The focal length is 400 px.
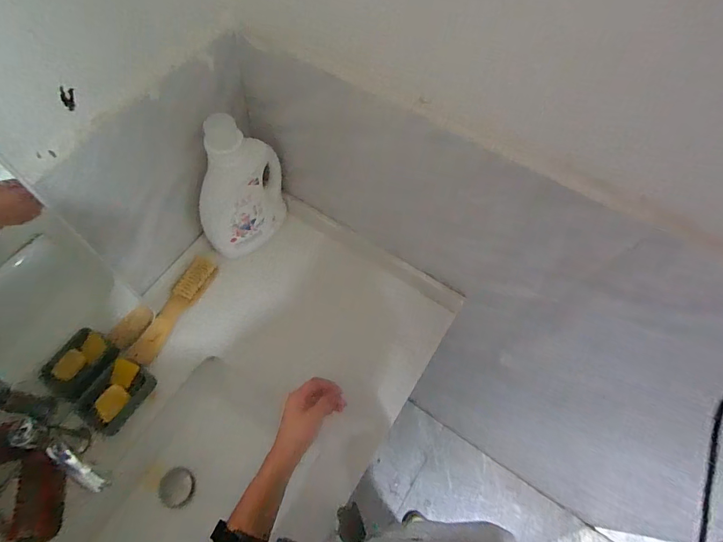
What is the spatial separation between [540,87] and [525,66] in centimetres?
2.7

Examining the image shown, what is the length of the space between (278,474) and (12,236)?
0.791 m

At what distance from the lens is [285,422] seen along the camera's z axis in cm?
54.4

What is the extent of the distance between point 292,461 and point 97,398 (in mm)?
370

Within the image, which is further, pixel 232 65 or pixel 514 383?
pixel 514 383

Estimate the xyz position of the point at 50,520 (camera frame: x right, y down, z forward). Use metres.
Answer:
(-0.477, 0.384, 0.567)

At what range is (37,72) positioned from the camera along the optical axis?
1.265 feet

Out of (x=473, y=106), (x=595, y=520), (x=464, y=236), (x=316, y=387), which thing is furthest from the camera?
(x=595, y=520)

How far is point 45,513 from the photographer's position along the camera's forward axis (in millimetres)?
568

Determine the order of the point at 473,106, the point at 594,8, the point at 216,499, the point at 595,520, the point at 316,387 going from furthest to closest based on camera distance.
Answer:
the point at 595,520 → the point at 216,499 → the point at 316,387 → the point at 473,106 → the point at 594,8

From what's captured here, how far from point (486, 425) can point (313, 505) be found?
90.2 centimetres

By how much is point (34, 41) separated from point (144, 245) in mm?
334

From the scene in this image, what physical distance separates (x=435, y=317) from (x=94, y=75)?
0.664m

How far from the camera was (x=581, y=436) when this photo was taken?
1.205 meters

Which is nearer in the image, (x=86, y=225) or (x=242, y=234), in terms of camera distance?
(x=86, y=225)

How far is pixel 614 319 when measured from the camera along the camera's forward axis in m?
1.120

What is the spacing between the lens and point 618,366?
112.1cm

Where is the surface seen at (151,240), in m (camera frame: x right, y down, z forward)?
(-0.361, -0.053, 0.654)

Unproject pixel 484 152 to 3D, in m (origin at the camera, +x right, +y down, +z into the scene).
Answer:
(0.151, -0.148, 0.527)

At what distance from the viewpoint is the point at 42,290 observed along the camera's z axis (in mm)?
828

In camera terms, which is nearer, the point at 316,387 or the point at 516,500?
the point at 316,387

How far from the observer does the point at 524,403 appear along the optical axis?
1.314m

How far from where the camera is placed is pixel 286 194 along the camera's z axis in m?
0.801
